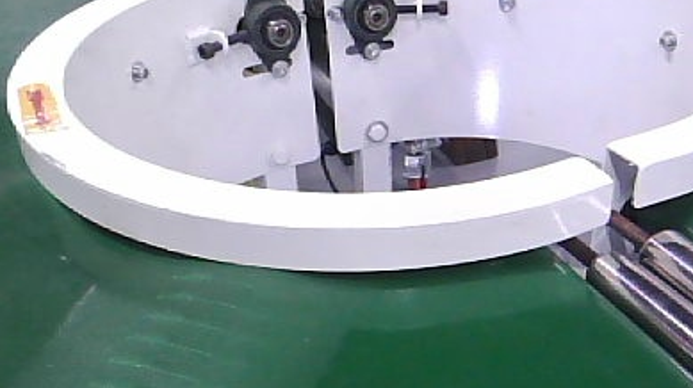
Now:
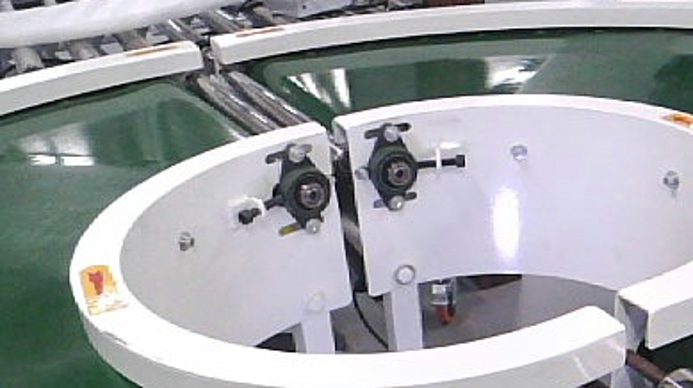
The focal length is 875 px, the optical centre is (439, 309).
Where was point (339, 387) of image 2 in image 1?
[299, 225]
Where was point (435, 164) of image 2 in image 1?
[416, 10]
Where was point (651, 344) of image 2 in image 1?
[637, 202]
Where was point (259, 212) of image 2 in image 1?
[221, 47]
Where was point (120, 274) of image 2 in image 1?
[62, 96]
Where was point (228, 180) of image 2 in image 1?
[188, 8]
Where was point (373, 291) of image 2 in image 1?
[342, 148]
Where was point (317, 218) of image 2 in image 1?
[285, 60]
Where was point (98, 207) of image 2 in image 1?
[43, 26]
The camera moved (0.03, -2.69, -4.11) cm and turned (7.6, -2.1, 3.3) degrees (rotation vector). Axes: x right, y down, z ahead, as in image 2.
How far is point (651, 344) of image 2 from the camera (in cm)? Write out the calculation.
Match in image 1: (637, 202)
Lens distortion: small
Corrected for the turn = (637, 202) rotated by (-7.6, 2.1, -3.3) degrees = (666, 306)
Shift in y = 306 - 344 = -38 px
Pixels from centre = 306 - 309 = -3 px
Depth = (focal length * move down - pixels from centre * move ahead) / shift = (875 * (-2.69) - (-3) * (-4.11)) / (-38) = (-2353.75 - 12.33) / (-38) = -2366.08 / (-38) = 62.3 cm
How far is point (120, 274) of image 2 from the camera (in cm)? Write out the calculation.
Match in image 1: (62, 96)
Lens distortion: small
Corrected for the turn = (62, 96) rotated by (-7.6, 2.1, -3.3) degrees = (99, 238)
Shift in y = 238 - 274 = -36 px
Pixels from centre = 238 - 309 = -71 px
Depth = (focal length * move down - pixels from centre * move ahead) / shift = (875 * (-2.69) - (-71) * (-4.11)) / (-36) = (-2353.75 - 291.81) / (-36) = -2645.56 / (-36) = 73.5 cm
